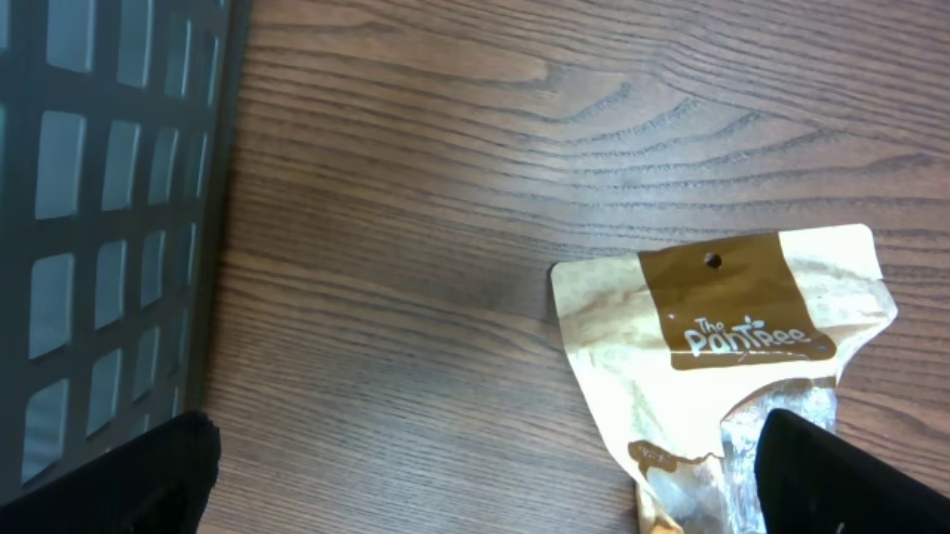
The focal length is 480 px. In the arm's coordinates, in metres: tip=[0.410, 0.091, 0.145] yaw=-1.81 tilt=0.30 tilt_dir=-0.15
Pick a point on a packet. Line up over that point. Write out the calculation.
Packet: at (717, 328)
Where the gripper would land: (483, 289)
Error right in the image ≈ 0.104 m
Error up in the image ≈ -0.011 m
Image right, in the arm's axes = (cos(yaw), sin(yaw)) = (cos(-1.81), sin(-1.81)) = (-0.237, -0.972)
Image up, in the arm's axes = (-sin(yaw), cos(yaw)) = (0.972, -0.237)
Move = error right × image right + error up × image up = 0.104 × (-0.237, -0.972) + (-0.011) × (0.972, -0.237) = (-0.035, -0.098) m
Goal = tip + move = (0.410, 0.091) + (-0.035, -0.098) = (0.375, -0.007) m
Distance to move = √((-0.035)² + (-0.098)²) = 0.104 m
Lined up already (within 0.02 m)? 0.104 ≥ 0.02, so no
